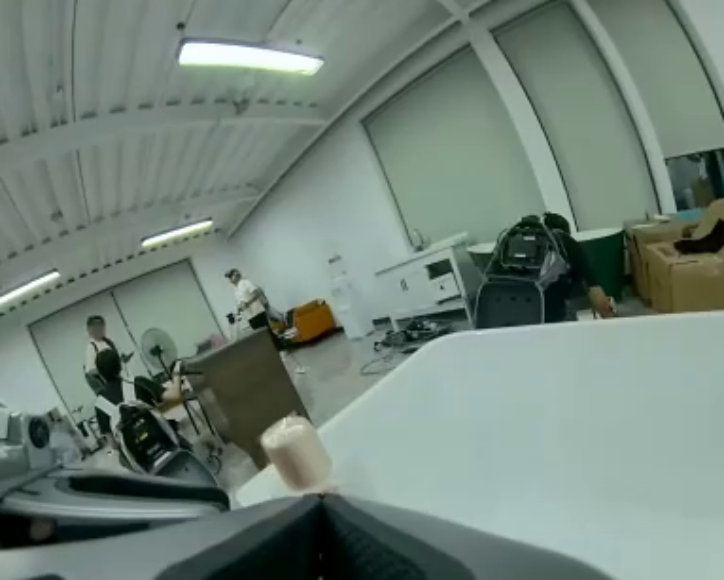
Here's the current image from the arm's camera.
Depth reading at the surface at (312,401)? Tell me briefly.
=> 7.6 ft or so.
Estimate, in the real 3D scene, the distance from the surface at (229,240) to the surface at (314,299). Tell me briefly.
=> ~7.4 ft
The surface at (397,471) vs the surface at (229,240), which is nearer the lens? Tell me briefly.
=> The surface at (397,471) sits closer.
